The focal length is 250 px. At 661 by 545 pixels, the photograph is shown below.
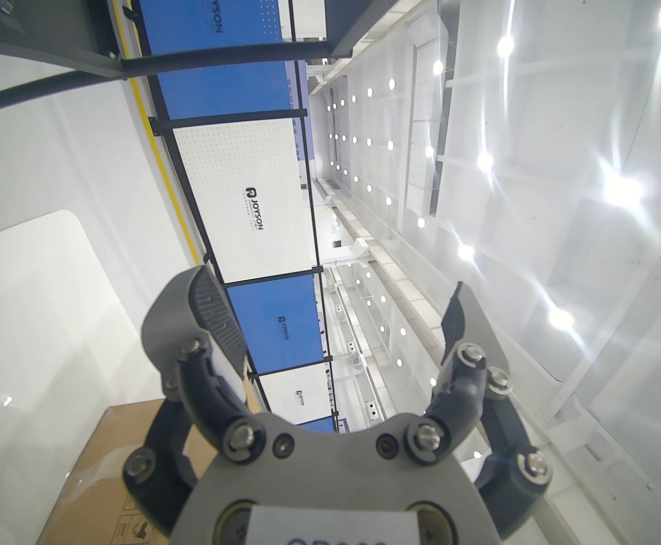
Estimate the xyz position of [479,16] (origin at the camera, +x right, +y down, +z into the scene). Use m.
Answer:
(3.709, -6.718, 5.817)

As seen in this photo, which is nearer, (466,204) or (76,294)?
(76,294)

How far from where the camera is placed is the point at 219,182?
2.123 metres

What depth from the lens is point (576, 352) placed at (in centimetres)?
571.2

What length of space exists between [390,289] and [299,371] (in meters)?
8.425

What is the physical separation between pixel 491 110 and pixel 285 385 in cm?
824.2

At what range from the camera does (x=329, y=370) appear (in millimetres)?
3566

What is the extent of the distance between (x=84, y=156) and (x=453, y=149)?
30.145 feet

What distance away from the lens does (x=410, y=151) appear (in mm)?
9794

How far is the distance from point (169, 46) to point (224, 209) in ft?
3.998

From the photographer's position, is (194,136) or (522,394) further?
(522,394)

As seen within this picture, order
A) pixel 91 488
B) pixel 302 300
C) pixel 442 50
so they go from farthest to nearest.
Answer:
pixel 442 50 > pixel 302 300 > pixel 91 488

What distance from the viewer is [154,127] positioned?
1829mm

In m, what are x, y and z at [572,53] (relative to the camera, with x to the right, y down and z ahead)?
(4.601, -4.292, 4.141)

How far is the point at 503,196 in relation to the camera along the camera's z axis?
6.807 meters

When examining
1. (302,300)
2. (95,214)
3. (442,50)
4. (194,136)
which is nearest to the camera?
(95,214)

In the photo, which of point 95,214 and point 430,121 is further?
point 430,121

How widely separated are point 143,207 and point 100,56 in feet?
5.417

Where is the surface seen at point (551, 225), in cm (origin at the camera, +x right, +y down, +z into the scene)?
(515.6, -112.1, 571.2)

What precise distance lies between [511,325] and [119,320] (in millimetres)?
9019

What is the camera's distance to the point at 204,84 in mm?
1770

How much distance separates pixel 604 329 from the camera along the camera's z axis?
4.928 meters

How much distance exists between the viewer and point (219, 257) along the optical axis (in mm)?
2452
